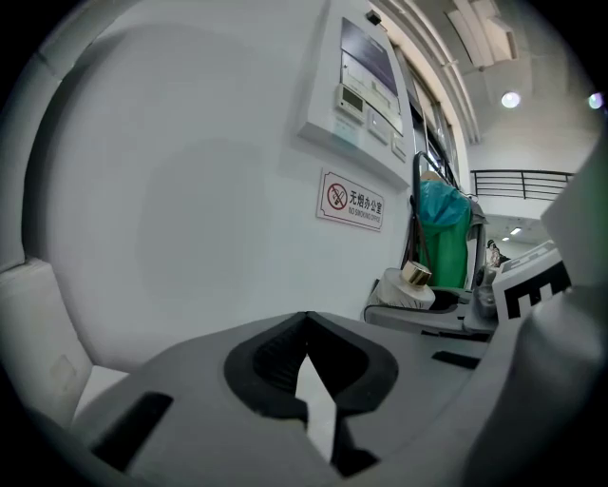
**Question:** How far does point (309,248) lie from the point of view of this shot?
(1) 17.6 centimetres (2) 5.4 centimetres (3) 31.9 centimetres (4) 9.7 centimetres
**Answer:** (3)

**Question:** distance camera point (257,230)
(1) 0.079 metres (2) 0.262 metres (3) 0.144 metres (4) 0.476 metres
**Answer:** (2)

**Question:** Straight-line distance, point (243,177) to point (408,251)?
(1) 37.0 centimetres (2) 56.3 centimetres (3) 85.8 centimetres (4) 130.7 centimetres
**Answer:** (2)

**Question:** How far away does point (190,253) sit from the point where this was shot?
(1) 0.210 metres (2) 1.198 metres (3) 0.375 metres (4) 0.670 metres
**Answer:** (1)

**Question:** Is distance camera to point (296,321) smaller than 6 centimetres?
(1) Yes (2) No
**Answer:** (2)

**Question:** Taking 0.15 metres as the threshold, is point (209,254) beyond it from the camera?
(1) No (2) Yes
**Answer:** (2)

